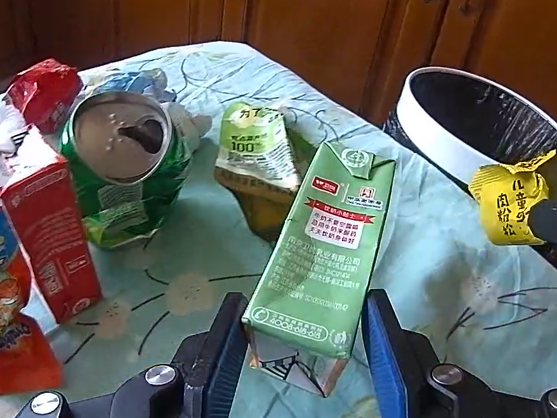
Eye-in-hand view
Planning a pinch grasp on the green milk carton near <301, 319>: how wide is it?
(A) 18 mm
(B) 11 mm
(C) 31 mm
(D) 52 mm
(C)
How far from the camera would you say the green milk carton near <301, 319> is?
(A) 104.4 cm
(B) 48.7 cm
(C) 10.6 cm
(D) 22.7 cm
(C)
